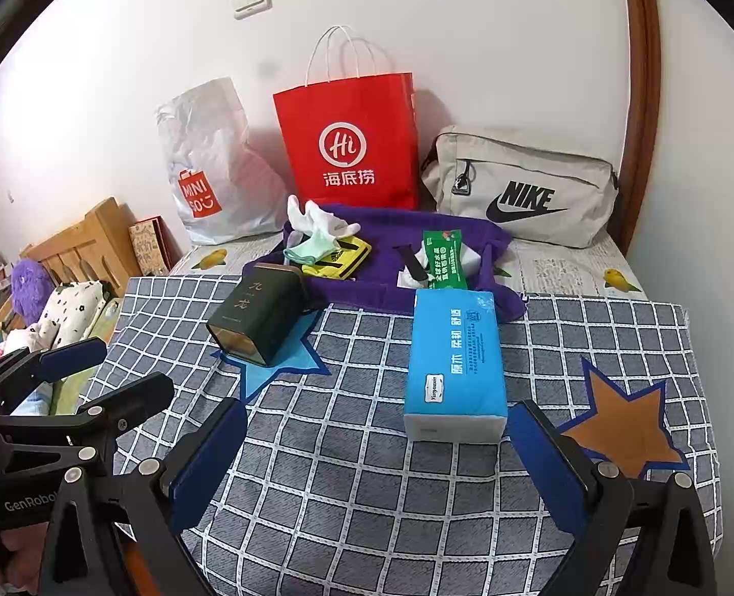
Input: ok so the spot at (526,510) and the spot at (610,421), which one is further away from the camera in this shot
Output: The spot at (610,421).
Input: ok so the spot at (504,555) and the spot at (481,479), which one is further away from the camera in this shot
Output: The spot at (481,479).
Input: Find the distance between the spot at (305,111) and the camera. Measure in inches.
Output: 18.5 inches.
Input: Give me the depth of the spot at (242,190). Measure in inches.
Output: 20.5 inches.
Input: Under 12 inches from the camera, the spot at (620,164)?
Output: No.
